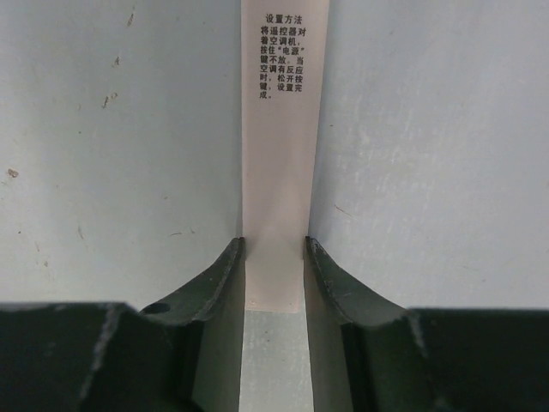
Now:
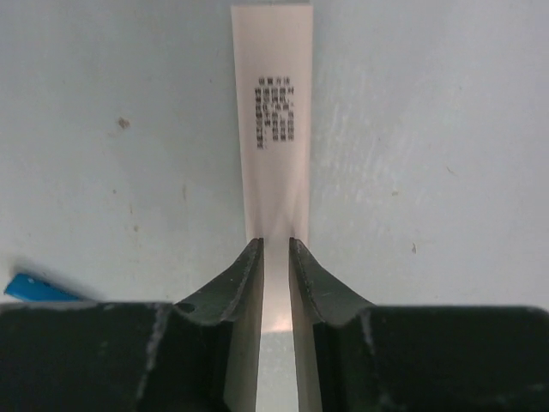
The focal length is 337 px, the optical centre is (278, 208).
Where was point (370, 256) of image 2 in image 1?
[271, 290]
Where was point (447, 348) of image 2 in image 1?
on the gripper
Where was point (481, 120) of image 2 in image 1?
[362, 156]
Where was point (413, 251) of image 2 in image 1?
hidden
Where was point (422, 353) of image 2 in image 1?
on the gripper
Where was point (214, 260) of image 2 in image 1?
[123, 292]
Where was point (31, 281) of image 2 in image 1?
out of view
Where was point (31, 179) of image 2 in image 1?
out of view
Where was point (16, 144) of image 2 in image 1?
out of view
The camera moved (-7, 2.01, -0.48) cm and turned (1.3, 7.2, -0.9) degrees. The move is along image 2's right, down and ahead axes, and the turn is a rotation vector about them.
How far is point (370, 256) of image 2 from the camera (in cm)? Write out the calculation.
Same point in image 1: (271, 290)
Lens distortion: small
Without the rotation = (271, 290) rotated by (-1.3, -7.2, 0.9) degrees = (227, 299)
Shift in x = 227 − 370 = -143 px
Pixels from centre = 227 − 278 = -51 px
Depth = (focal length × move right − pixels from centre × move ahead) ÷ shift = (337 × (-7) − (-51) × (-0.48)) ÷ (-143) = (-2359 − 24.48) ÷ (-143) = -2383.48 ÷ (-143) = 16.7 cm
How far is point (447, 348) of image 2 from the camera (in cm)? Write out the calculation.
Same point in image 1: it moves with the camera, so can't triangulate
Depth by eye ≈ 3.2 cm
